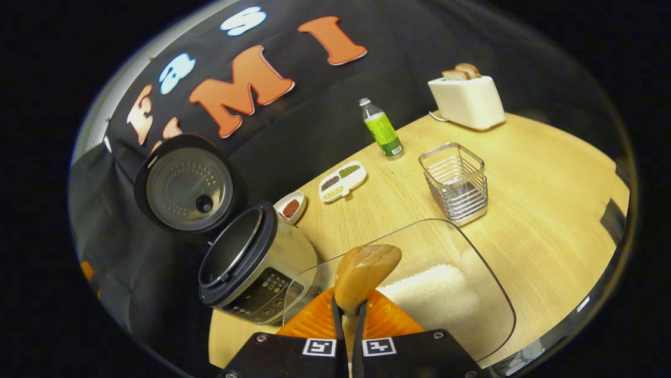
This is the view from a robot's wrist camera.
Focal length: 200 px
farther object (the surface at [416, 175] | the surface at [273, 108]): The surface at [273, 108].
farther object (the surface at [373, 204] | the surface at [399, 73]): The surface at [399, 73].
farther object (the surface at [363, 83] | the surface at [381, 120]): The surface at [363, 83].
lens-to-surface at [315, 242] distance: 16.8 inches.
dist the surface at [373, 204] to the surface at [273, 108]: 20.7 inches.
